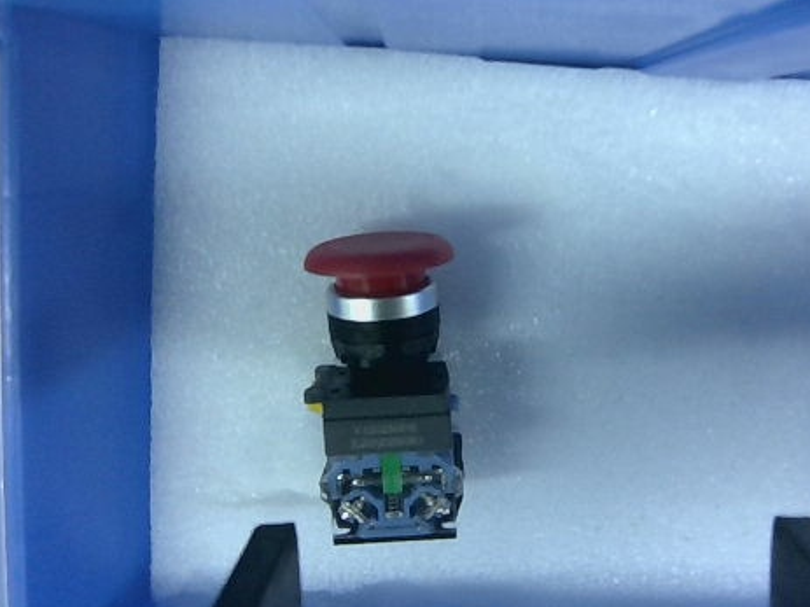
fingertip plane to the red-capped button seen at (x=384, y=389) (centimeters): 5.0
